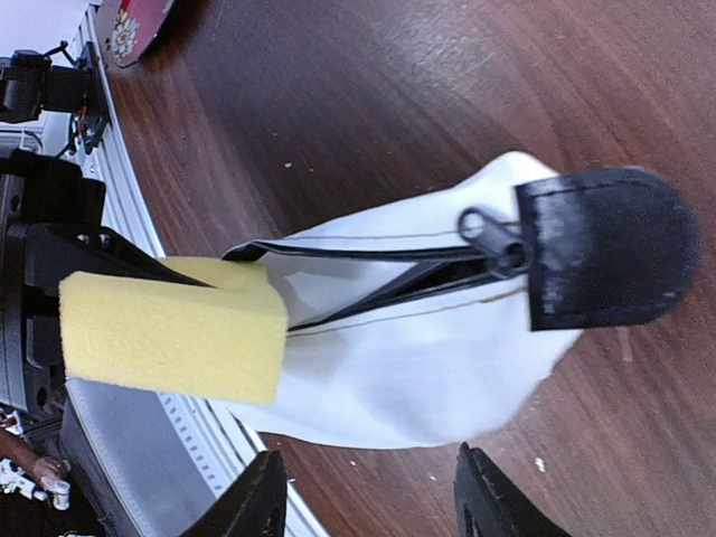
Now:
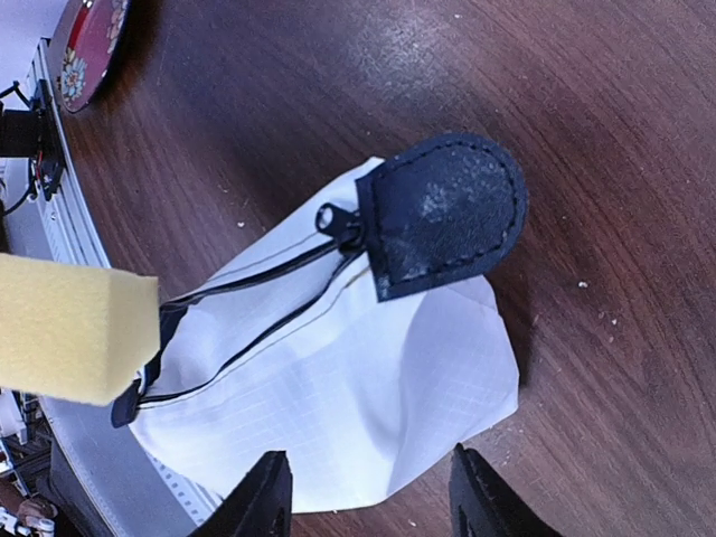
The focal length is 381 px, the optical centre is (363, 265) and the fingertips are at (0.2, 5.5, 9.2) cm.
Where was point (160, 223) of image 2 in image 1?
[205, 168]
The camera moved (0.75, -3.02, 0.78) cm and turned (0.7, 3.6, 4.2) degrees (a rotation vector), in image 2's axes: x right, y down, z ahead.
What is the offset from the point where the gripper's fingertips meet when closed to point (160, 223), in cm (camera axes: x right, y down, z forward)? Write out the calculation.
Match in image 1: (205, 168)
Lens distortion: too large to triangulate
Estimated depth ≈ 25.1 cm
Right of the camera ≈ -14.9 cm
Down from the camera ≈ -3.1 cm
From the fingertips = (right, down, depth) - fingertips = (-14.9, -3.1, 25.1) - (0.2, 5.5, 9.2) = (-15.1, -8.6, 15.9) cm
Would closing now pinch that exact spot? no
